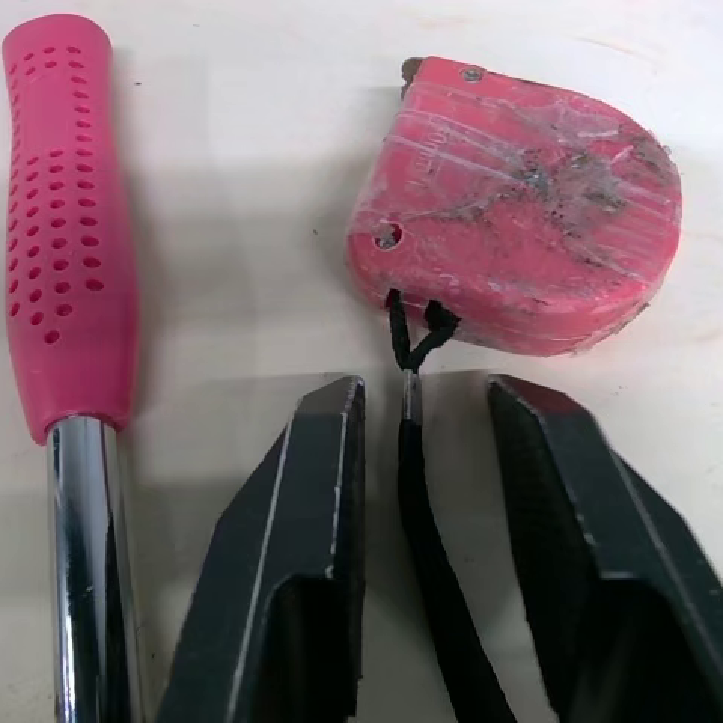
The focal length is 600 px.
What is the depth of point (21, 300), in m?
0.10
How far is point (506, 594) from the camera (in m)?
0.09
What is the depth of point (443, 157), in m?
0.11
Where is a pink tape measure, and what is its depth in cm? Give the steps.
Pixel: (520, 204)
Edges: (375, 166), (668, 268)
Apparent size = √((668 − 375)² + (268 − 166)²) = 310 px
Actual size ≈ 5.3 cm
Depth = focal length × actual size / apparent size = 600 × 5.3 / 310 = 10.3 cm
